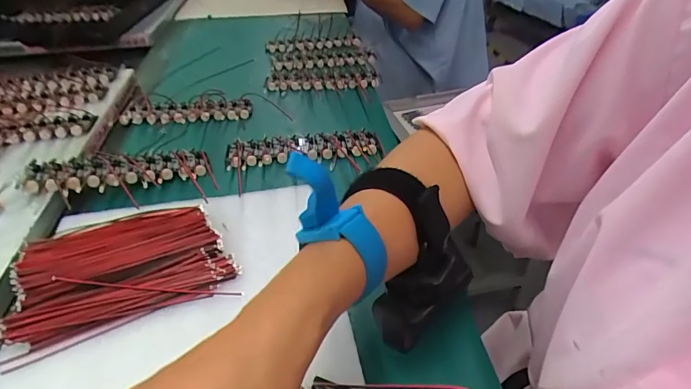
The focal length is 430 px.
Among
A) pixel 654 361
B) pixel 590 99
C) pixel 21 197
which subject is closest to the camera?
pixel 654 361

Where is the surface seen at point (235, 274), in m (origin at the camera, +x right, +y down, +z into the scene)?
(-0.080, 0.058, 0.316)

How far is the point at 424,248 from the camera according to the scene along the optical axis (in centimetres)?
24.1

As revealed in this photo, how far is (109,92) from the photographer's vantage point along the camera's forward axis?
56.4cm

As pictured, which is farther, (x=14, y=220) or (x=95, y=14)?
(x=95, y=14)

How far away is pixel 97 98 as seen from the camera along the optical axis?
1.772ft

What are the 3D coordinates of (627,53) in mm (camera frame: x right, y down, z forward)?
(136, -68, 209)

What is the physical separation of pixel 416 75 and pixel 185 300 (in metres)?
1.00

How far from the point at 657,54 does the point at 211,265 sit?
29.4 cm

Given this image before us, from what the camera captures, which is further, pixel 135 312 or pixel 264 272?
pixel 264 272

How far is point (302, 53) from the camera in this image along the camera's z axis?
704 mm

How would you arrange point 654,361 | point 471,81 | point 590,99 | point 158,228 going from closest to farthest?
point 654,361 < point 590,99 < point 158,228 < point 471,81

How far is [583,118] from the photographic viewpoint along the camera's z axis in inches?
9.04

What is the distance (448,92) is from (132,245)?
1032 millimetres

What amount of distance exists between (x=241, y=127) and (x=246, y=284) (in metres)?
0.26

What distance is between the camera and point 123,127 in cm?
52.6

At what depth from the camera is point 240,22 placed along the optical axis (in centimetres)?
93.0

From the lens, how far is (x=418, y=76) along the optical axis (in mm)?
1173

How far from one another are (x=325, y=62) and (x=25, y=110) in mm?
398

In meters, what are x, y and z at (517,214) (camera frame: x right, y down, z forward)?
(0.101, 0.012, 0.254)

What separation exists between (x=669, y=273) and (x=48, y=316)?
34.9 centimetres

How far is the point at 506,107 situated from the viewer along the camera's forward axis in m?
0.25

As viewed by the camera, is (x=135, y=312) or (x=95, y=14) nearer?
(x=135, y=312)
